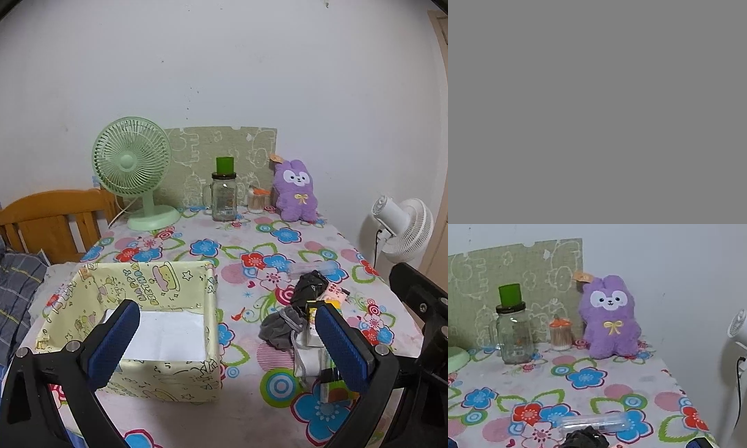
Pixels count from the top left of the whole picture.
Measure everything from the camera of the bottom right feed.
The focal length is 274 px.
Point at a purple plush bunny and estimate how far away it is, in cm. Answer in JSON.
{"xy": [611, 318], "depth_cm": 63.6}
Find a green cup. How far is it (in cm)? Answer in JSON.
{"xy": [510, 295], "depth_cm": 60.8}
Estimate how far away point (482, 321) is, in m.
0.765
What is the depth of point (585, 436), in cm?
35.3
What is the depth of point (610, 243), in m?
0.683
